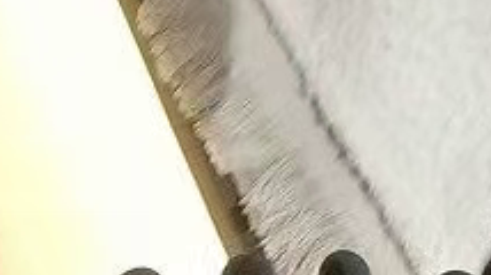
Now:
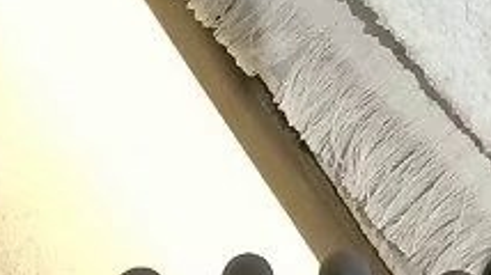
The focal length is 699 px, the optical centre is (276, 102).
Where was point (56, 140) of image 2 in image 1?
[41, 164]
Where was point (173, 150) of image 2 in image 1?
[153, 188]
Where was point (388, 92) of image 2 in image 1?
[345, 221]
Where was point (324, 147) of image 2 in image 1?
[277, 256]
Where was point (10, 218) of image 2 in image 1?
out of view
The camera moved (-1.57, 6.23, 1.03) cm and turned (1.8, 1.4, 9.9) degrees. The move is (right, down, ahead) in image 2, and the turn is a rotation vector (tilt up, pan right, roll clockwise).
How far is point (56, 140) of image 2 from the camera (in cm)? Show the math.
Match in image 1: (41, 164)
Lens distortion: small
Without the rotation = (41, 164) rotated by (-1.8, -1.4, -9.9) degrees = (37, 228)
Shift in y = 228 - 140 = 88 px
Pixels from centre = 228 - 102 = 126 px
Depth = (focal length * move down - pixels from centre * move ahead) / shift = (699 * 6.23 - 126 * 1.03) / 88 = (4354.77 - 129.78) / 88 = 4224.99 / 88 = 48.0 cm
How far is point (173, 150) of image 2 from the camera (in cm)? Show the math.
Match in image 1: (153, 188)
Lens distortion: small
Without the rotation = (153, 188) rotated by (-1.8, -1.4, -9.9) degrees = (153, 232)
Shift in y = 232 - 150 = 82 px
Pixels from centre = 232 - 102 = 130 px
Depth = (focal length * move down - pixels from centre * move ahead) / shift = (699 * 6.23 - 130 * 1.03) / 82 = (4354.77 - 133.9) / 82 = 4220.87 / 82 = 51.5 cm
